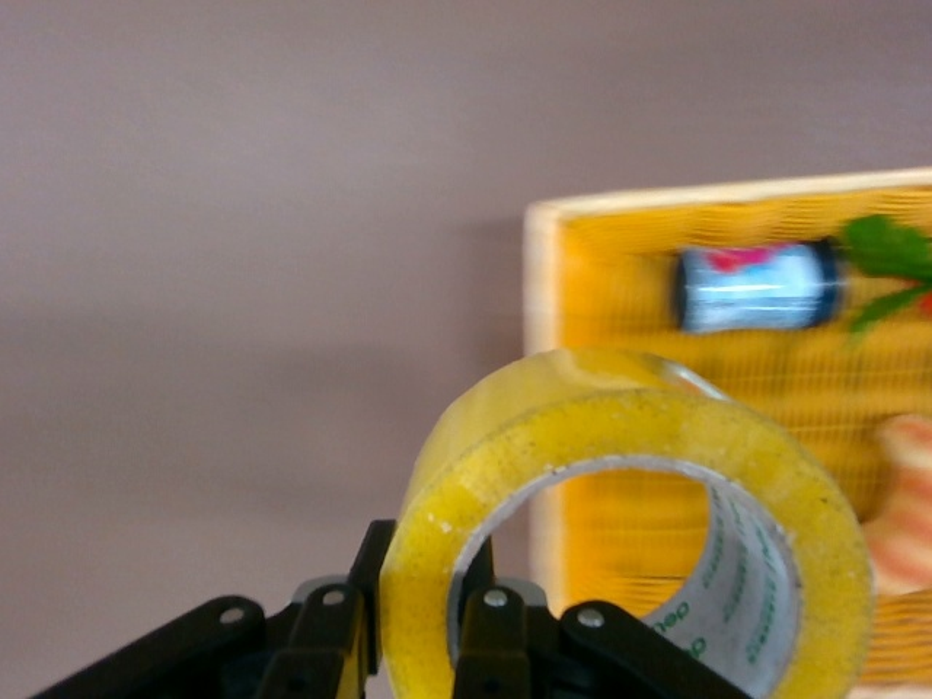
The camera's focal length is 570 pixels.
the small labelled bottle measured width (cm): 4.3
